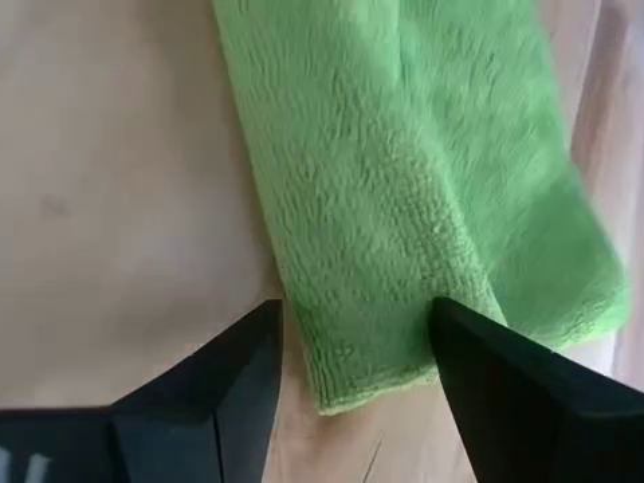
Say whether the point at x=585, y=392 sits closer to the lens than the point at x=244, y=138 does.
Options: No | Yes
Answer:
Yes
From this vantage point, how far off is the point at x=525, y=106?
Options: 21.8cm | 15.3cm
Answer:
15.3cm
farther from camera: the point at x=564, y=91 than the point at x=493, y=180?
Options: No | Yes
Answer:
Yes
